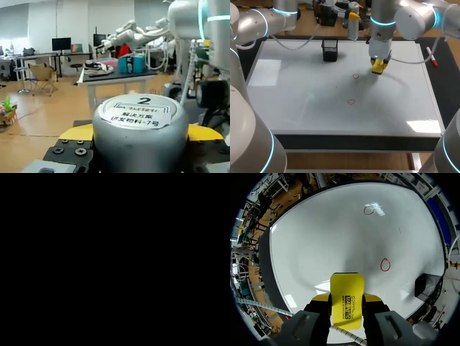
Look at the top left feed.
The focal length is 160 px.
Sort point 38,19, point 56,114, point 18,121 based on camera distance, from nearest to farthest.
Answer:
point 18,121 → point 56,114 → point 38,19

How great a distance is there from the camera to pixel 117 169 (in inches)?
2.96

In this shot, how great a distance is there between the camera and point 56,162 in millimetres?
68

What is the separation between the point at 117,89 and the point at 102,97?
0.921m

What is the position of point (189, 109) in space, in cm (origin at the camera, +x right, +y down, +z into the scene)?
(33.8, 11.5, 67.9)

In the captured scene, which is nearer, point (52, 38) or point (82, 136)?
point (82, 136)

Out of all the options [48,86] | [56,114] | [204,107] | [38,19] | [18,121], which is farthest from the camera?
[38,19]

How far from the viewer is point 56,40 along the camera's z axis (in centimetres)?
434.2

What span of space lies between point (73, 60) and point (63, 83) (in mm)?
797

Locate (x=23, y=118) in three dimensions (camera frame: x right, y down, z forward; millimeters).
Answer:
(-1504, 571, 2263)

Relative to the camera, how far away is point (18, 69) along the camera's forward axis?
133.50 inches

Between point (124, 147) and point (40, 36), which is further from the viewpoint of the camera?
point (40, 36)

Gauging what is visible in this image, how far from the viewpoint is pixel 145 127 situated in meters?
0.068

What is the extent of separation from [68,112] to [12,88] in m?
2.439

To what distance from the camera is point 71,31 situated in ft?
14.947

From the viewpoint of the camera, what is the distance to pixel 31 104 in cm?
281.5

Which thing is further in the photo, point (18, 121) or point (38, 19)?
point (38, 19)

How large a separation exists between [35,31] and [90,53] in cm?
195.8

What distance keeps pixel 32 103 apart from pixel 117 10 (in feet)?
11.738

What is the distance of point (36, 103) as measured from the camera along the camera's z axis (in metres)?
2.851

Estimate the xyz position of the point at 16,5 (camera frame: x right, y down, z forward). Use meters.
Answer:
(-3.407, -2.370, 4.031)

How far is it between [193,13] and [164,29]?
117.9 centimetres

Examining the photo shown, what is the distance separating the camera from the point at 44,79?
3.177 metres
